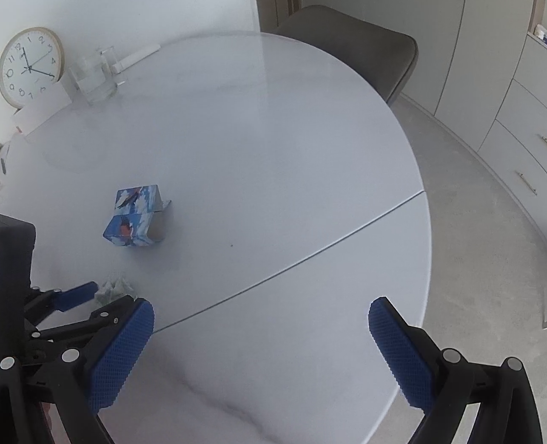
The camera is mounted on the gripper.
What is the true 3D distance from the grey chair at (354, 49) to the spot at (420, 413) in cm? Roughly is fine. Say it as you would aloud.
one hundred fourteen centimetres
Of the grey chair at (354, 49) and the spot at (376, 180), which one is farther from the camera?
the grey chair at (354, 49)
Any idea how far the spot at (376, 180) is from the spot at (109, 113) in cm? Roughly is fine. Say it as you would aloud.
fifty centimetres
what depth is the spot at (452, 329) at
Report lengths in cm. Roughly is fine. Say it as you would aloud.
eighty-one centimetres
